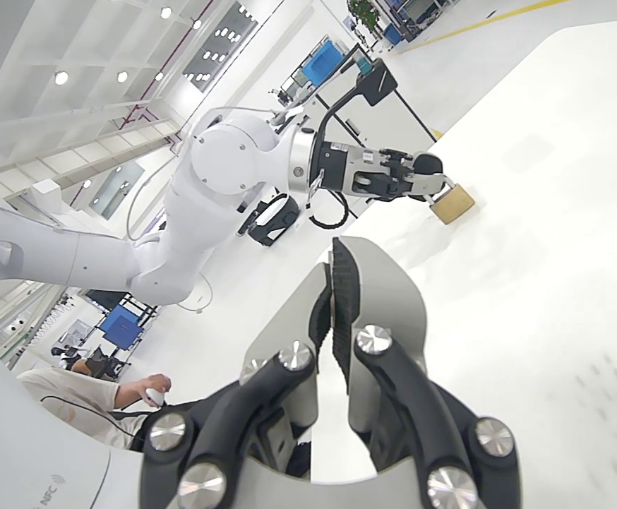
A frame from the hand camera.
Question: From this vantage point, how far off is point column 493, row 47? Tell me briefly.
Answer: Looking through the camera, point column 493, row 47 is about 2.861 metres away.

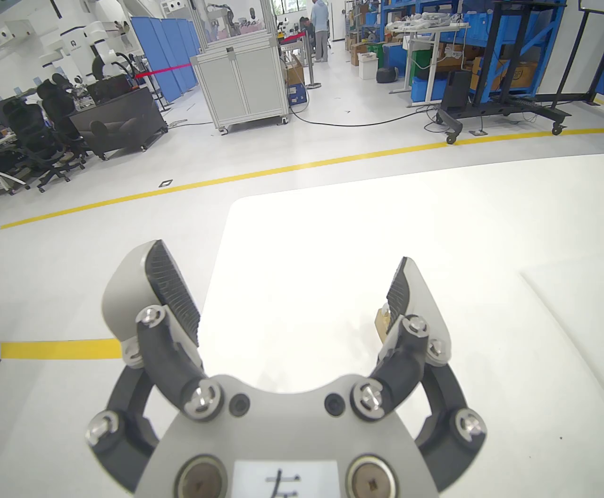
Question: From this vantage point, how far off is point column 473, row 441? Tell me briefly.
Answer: Looking through the camera, point column 473, row 441 is about 0.059 metres away.

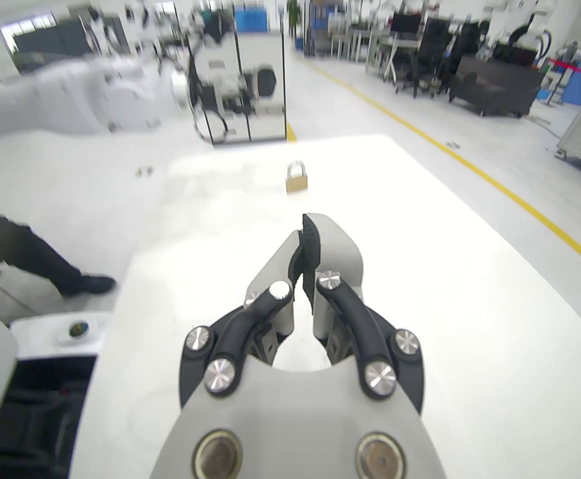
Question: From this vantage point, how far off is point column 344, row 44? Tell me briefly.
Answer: Looking through the camera, point column 344, row 44 is about 4.609 metres away.

